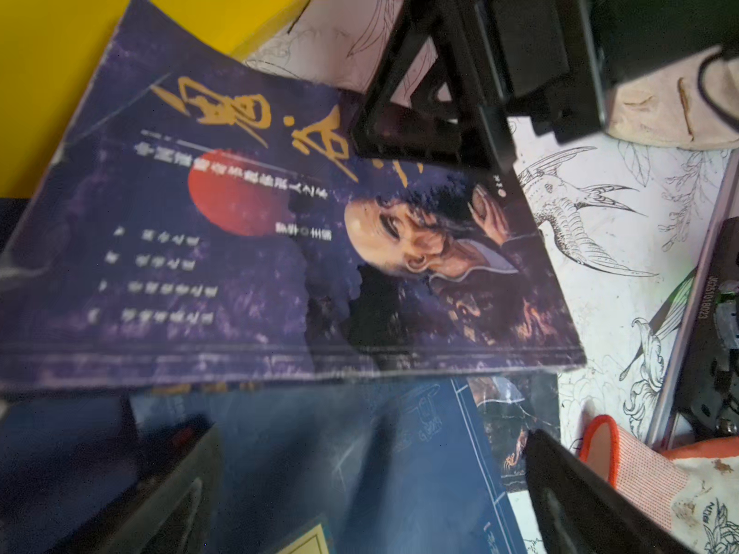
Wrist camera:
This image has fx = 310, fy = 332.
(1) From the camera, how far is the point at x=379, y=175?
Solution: I'd estimate 15.8 cm.
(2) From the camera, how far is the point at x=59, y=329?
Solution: I'd estimate 8.2 cm.
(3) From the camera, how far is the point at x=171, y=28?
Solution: I'd estimate 14.6 cm.
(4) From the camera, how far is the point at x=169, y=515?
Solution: I'd estimate 6.7 cm.
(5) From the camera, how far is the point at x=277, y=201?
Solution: I'd estimate 12.8 cm.
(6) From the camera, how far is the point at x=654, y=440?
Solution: I'd estimate 22.9 cm.
